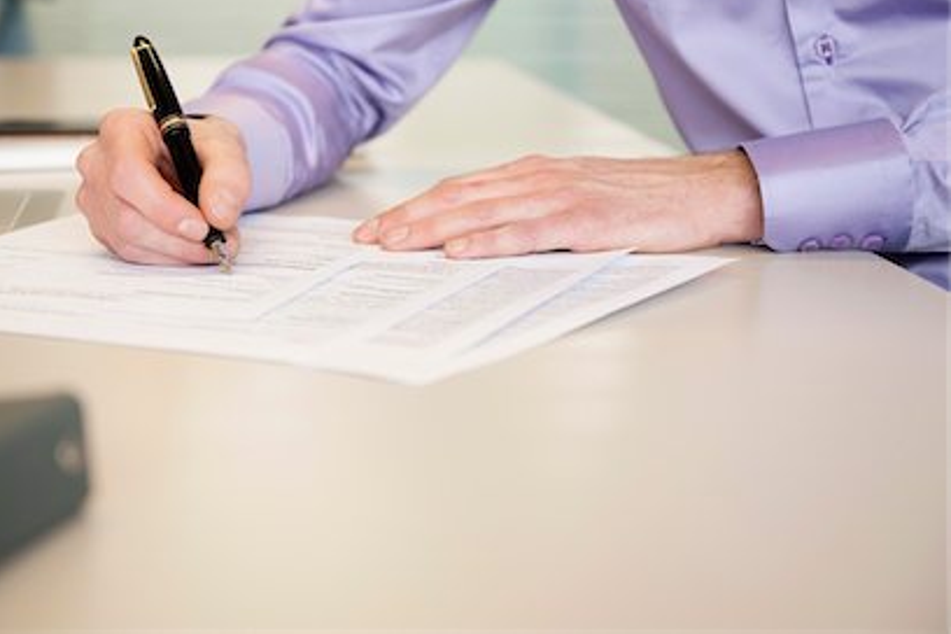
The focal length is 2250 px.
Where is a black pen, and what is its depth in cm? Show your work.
Location: (175, 136)
Edge pixels: (138, 38), (227, 271)
Size in the image = √((227 - 138)² + (271 - 38)²) = 249 px
Real size ≈ 12.5 cm
Distance = focal length × real size / size in the image = 2250 × 12.5 / 249 = 113.0 cm
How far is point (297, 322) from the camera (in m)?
0.969
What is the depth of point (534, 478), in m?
0.830
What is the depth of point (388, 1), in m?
1.447
